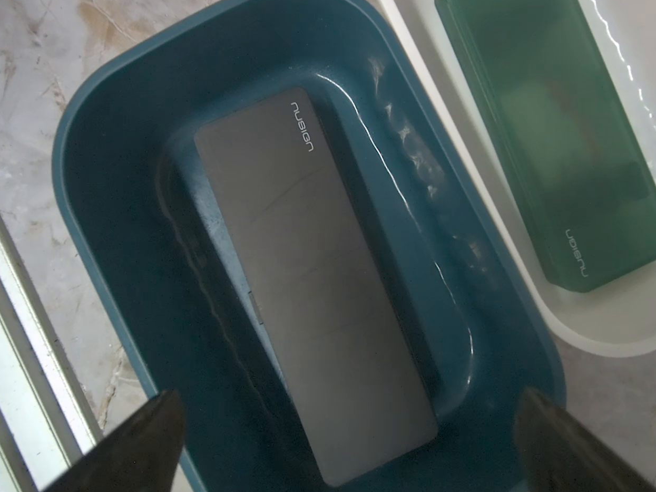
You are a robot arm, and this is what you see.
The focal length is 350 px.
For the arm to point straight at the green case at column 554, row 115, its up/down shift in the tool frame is 4 cm up.
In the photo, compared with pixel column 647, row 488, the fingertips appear higher.
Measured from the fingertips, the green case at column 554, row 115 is 20 cm away.
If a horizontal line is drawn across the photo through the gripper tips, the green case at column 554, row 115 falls above it.
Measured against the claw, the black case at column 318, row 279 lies left.
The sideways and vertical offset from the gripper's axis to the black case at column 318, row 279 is 2 cm left and 3 cm down.
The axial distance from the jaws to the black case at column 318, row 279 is 10 cm.
